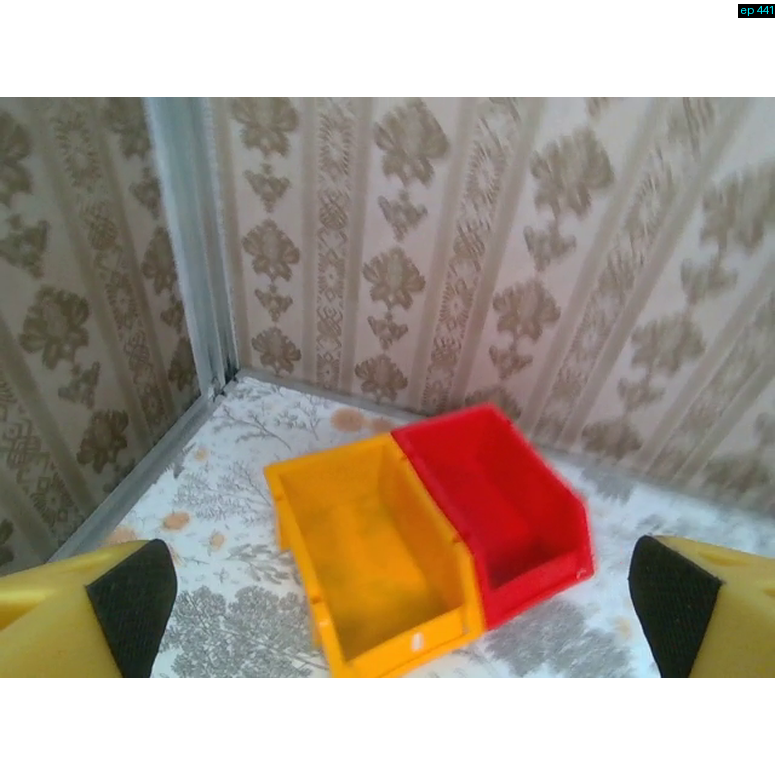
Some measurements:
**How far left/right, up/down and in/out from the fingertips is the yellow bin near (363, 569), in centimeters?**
left by 2.7 cm / down by 25.3 cm / forward by 23.4 cm

